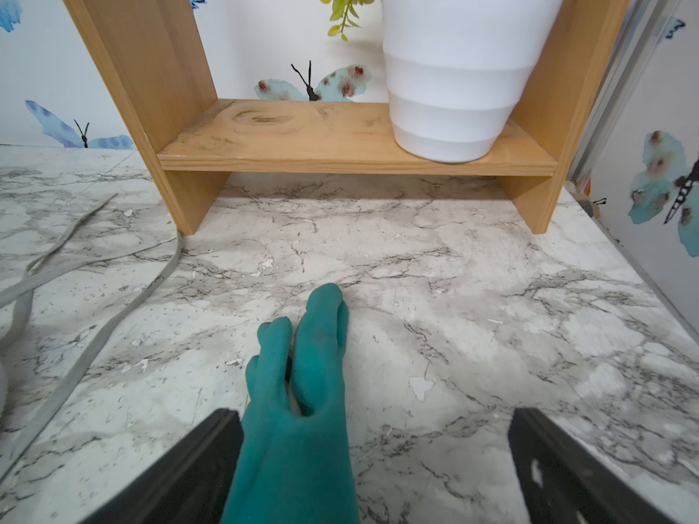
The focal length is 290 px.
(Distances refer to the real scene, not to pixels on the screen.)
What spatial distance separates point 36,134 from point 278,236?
18.14 inches

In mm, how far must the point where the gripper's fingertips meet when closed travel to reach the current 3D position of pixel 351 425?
90

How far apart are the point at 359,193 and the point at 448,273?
0.148 m

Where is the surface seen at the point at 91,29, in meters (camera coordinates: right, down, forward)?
(-0.167, -0.141, 0.200)

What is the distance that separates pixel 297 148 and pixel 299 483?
0.748 ft

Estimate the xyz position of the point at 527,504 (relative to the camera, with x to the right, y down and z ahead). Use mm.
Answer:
(54, 69, 86)

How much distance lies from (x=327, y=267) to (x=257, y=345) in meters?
0.087

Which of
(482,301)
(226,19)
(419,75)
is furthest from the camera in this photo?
(226,19)

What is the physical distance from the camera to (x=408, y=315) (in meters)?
0.229

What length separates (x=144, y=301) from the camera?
0.245 metres

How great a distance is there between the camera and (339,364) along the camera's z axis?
7.03 inches

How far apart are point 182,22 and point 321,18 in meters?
0.149

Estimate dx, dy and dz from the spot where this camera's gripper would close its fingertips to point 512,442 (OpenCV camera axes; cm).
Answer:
(4.8, 0.7, 0.1)

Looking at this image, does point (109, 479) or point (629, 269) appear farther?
point (629, 269)

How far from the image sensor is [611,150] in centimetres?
36.8

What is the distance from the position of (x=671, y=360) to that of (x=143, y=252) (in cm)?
43.8

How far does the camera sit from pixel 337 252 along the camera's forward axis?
0.922 ft

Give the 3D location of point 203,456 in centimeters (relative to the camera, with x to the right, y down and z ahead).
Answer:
(-3.8, 4.7, 7.9)

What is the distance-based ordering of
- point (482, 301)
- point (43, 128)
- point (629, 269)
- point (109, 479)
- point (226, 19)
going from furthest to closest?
point (43, 128)
point (226, 19)
point (629, 269)
point (482, 301)
point (109, 479)

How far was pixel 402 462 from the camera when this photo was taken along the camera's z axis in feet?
0.529

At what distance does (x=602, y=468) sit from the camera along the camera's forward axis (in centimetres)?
6.6

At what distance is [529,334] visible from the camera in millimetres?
215

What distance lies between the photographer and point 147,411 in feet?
0.610

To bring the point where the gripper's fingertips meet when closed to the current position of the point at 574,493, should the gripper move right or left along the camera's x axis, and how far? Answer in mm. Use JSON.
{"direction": "right", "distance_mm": 46}

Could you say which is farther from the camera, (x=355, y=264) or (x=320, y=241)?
(x=320, y=241)

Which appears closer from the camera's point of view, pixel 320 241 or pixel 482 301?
pixel 482 301

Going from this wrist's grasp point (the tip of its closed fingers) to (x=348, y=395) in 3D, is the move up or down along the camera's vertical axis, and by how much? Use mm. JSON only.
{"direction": "down", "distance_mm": 29}
